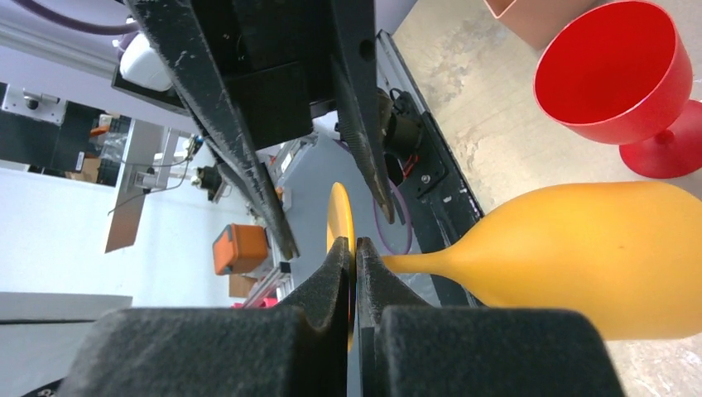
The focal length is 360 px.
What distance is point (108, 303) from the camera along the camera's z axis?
221.0 cm

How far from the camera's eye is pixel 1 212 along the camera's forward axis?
2.055m

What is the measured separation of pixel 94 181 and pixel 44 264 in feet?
2.192

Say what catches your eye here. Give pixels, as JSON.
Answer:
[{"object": "red glass", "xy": [613, 75]}]

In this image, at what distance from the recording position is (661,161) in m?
0.326

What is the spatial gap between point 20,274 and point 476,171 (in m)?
2.539

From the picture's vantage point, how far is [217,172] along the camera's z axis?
1672mm

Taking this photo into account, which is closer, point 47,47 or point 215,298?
point 47,47

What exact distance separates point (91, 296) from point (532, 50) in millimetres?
2576

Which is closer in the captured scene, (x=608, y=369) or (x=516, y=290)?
(x=608, y=369)

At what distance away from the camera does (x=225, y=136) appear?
0.491 feet

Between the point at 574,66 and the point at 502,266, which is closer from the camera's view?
the point at 502,266

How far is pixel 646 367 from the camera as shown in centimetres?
31.2

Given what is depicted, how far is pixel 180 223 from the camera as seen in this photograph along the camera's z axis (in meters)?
2.625

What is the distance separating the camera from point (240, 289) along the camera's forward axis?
2579 millimetres

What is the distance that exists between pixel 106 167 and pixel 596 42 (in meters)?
3.076

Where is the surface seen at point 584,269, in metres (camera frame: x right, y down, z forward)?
(0.088, 0.025, 0.139)

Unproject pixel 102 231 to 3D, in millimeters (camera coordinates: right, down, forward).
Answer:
(-1653, 174, 2301)
